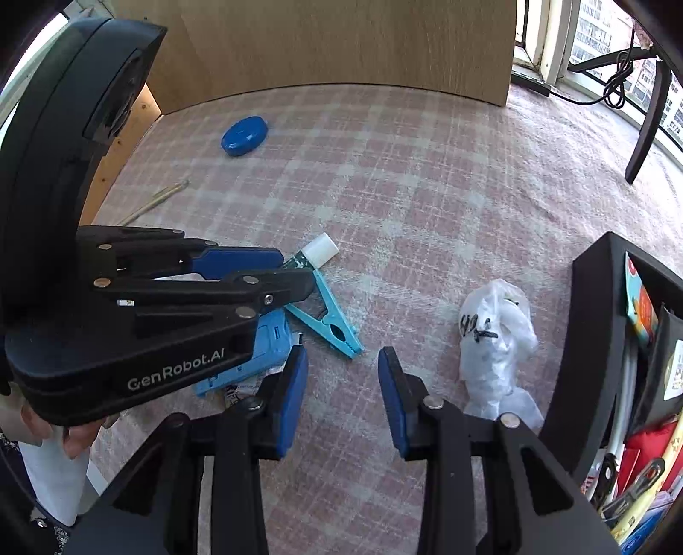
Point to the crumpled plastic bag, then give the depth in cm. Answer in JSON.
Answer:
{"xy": [495, 333], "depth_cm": 10.1}

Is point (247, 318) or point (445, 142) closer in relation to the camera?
point (247, 318)

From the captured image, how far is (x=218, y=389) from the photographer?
154 millimetres

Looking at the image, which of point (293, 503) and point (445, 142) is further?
point (445, 142)

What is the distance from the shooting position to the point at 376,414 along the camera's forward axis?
130 millimetres

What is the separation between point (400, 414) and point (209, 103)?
43.0 cm

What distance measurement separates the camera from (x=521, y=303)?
4.40 inches

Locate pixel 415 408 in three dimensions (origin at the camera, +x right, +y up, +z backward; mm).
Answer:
(23, -40, -76)

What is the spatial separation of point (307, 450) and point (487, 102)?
1.034 feet

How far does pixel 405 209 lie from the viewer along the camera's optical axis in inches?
6.34

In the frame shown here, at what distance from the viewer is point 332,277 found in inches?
6.25

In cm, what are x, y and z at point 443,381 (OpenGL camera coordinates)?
(5.4, -5.1, -12.7)

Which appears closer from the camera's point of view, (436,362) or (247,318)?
(247,318)

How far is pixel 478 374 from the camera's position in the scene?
0.101m

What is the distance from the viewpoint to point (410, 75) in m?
0.185

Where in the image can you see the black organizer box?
(589,299)

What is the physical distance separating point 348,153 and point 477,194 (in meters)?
0.100

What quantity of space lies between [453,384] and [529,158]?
0.179m

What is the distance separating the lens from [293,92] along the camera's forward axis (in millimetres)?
234
